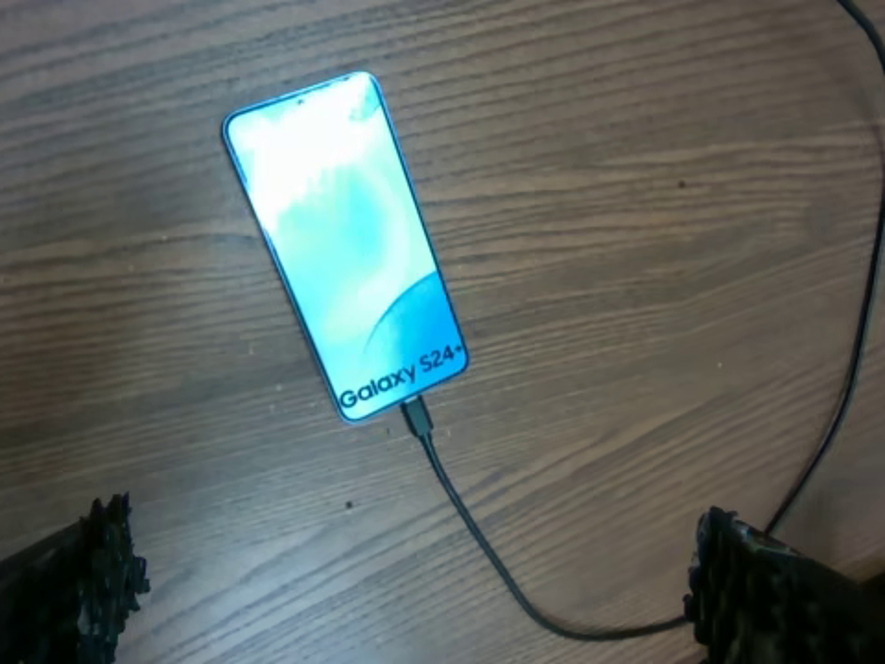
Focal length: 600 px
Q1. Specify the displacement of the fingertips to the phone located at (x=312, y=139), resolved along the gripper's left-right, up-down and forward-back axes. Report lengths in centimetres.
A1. Left by 4.8 centimeters, up by 3.1 centimeters and forward by 21.6 centimeters

